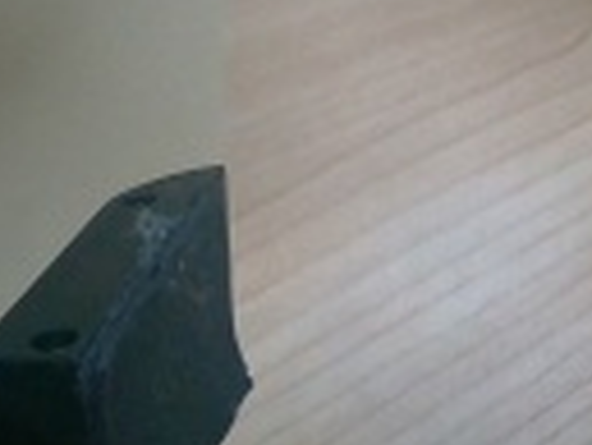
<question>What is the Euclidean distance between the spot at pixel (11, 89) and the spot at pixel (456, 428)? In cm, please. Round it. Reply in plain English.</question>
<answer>The distance from the spot at pixel (11, 89) to the spot at pixel (456, 428) is 9 centimetres.</answer>
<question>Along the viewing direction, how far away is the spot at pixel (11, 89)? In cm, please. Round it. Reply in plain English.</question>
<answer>The spot at pixel (11, 89) lies at roughly 11 centimetres from the camera.</answer>
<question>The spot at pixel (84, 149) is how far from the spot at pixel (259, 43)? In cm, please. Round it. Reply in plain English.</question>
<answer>The spot at pixel (259, 43) and the spot at pixel (84, 149) sit about 10 centimetres from each other.</answer>
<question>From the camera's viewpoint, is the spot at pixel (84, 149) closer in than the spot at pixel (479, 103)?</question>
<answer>yes</answer>
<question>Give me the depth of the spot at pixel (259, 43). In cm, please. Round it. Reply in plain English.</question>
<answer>In this image, the depth of the spot at pixel (259, 43) is roughly 22 centimetres.</answer>
